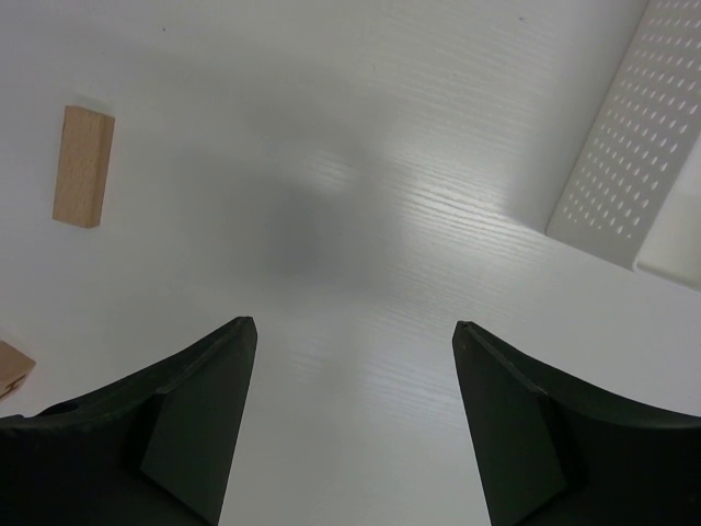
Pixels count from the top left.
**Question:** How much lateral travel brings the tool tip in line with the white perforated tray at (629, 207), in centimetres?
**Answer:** 13.9 centimetres right

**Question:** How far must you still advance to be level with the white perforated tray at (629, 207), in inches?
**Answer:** About 3.2 inches

